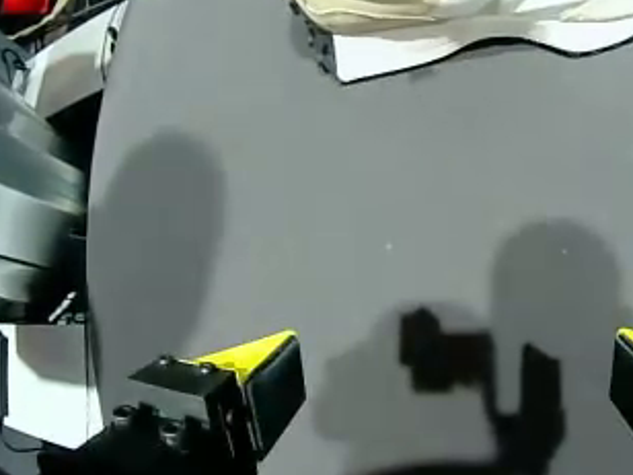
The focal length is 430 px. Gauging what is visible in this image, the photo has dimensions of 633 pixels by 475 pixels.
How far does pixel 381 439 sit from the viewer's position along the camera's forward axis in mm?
229

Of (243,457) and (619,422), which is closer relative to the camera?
(243,457)

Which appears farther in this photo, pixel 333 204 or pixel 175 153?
pixel 175 153

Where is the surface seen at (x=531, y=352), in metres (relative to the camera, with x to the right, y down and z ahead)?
(0.110, 0.065, 0.207)

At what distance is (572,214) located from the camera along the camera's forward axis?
0.211 metres

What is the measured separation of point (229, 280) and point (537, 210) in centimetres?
19.4

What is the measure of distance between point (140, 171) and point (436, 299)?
24.4 cm

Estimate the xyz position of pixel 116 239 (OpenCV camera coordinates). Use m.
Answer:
(-0.164, 0.006, 0.326)

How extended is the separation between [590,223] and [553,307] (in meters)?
0.053

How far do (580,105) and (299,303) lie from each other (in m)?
0.209

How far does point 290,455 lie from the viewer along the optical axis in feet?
0.809

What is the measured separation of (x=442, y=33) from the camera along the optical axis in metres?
0.236

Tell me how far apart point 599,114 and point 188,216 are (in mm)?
280

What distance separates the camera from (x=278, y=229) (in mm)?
274

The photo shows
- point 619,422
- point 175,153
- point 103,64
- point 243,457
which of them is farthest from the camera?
point 103,64

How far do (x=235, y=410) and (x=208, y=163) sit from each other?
243 mm

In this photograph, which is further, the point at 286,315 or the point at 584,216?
the point at 286,315

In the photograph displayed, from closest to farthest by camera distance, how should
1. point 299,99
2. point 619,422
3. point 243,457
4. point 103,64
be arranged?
1. point 243,457
2. point 619,422
3. point 299,99
4. point 103,64

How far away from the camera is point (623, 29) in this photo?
19.9 centimetres

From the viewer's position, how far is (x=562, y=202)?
214 mm

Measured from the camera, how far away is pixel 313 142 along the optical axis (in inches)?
10.89

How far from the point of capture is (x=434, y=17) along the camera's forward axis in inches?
8.55

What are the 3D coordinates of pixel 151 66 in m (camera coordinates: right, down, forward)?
(-0.158, -0.141, 0.352)
